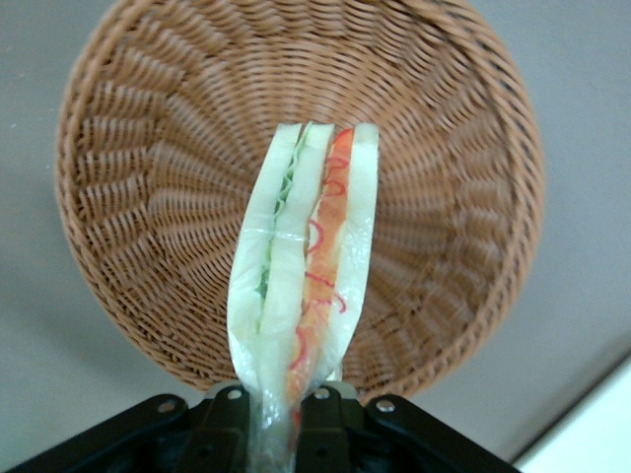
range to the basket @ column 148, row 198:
28.4 cm.
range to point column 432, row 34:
19.5 cm.
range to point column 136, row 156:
26.4 cm.
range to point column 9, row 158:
29.4 cm.
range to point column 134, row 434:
9.8 cm.
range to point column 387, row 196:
25.7 cm.
